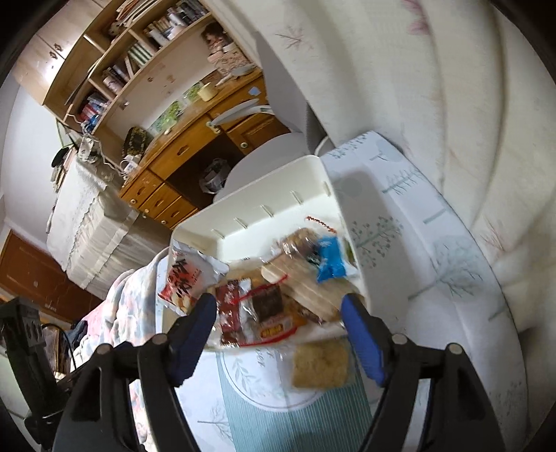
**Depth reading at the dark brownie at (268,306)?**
230 millimetres

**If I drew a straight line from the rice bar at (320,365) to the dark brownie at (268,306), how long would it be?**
95 millimetres

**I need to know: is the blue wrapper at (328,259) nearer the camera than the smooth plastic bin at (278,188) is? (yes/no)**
yes

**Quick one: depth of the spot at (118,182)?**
1174 millimetres

